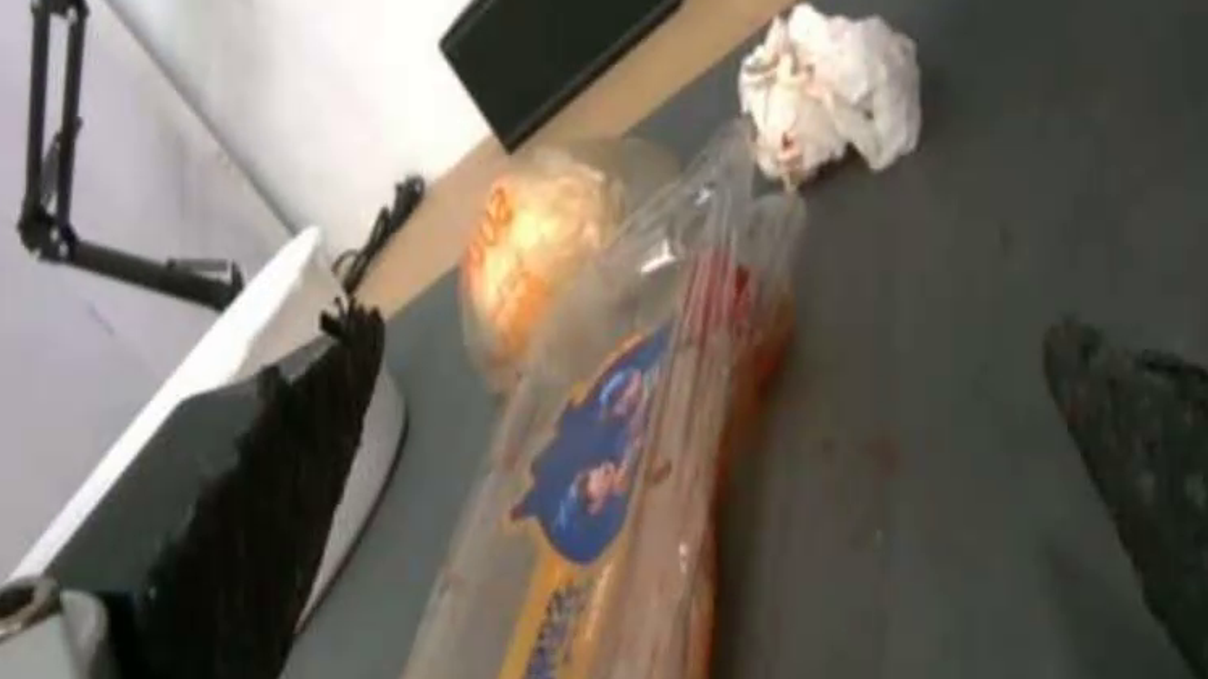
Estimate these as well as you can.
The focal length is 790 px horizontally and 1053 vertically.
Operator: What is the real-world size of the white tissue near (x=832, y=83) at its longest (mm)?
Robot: 65 mm
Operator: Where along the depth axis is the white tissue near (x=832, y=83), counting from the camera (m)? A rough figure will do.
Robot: 0.27 m
